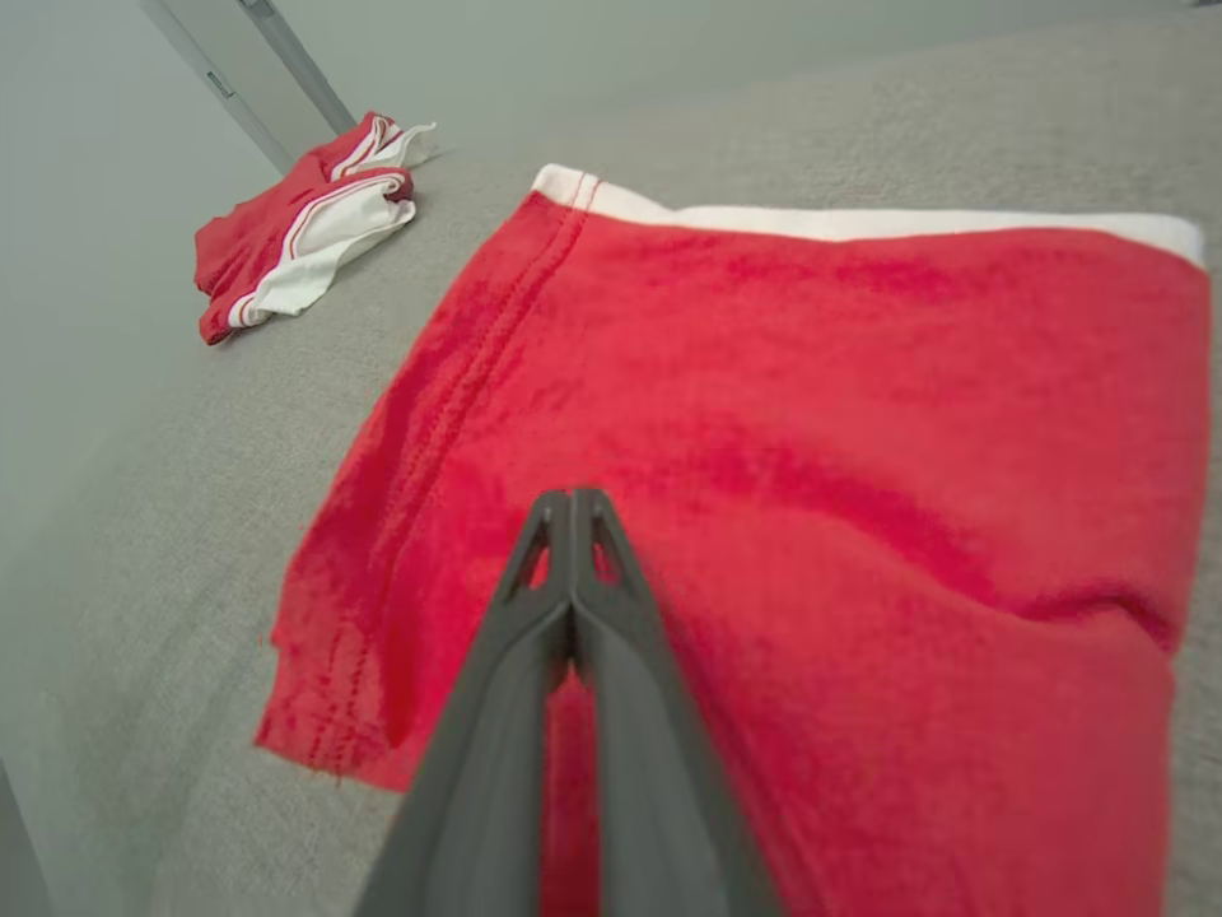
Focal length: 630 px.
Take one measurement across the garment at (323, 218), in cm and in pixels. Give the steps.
True span: about 21.1 cm
Endpoints: (210, 298), (433, 142)
Apparent span = sqrt((433 - 210)^2 + (298 - 142)^2) = 272 px
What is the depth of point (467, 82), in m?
0.79
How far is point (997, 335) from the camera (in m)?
0.12
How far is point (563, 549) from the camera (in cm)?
8.8
